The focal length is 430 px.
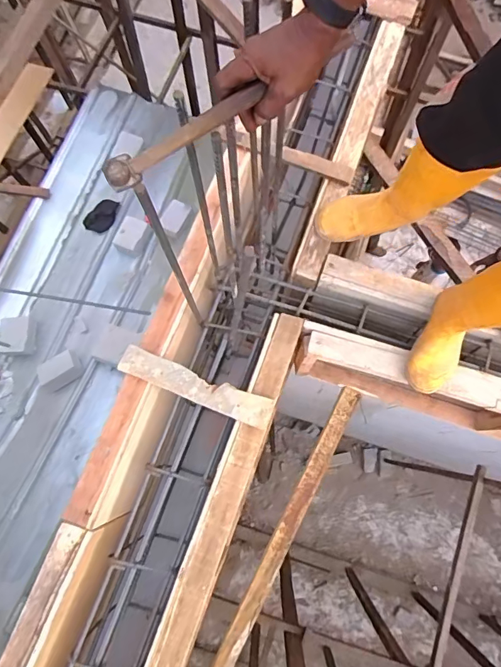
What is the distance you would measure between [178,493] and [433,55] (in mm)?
2232

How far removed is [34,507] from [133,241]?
1463mm

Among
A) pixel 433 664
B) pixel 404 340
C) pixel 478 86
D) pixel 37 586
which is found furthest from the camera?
pixel 433 664

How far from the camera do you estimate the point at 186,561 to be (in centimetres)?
89.6

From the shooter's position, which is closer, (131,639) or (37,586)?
(37,586)

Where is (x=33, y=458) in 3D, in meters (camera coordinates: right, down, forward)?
(-1.030, 0.594, 2.107)

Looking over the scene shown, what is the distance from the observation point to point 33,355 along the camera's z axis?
7.922 ft

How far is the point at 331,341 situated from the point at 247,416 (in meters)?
0.256

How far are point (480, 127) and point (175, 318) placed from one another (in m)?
0.681

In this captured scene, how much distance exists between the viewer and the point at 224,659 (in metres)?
1.106

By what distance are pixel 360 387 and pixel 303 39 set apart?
101.8cm

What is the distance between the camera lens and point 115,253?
2.573 meters

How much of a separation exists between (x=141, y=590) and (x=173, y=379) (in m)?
0.651

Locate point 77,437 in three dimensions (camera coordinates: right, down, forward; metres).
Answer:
(-0.849, 0.511, 2.176)

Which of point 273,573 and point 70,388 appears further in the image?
point 70,388

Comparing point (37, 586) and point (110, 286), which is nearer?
point (37, 586)

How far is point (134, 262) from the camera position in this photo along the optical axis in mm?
2552

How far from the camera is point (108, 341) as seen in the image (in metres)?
2.350

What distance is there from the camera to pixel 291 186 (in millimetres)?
1459

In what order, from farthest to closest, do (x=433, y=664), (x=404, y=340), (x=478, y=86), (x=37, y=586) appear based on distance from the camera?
(x=433, y=664)
(x=404, y=340)
(x=37, y=586)
(x=478, y=86)

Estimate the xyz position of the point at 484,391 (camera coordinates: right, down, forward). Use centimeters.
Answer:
(52.1, 12.9, 94.6)

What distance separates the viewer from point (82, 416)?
2218 mm

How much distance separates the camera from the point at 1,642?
5.615 feet
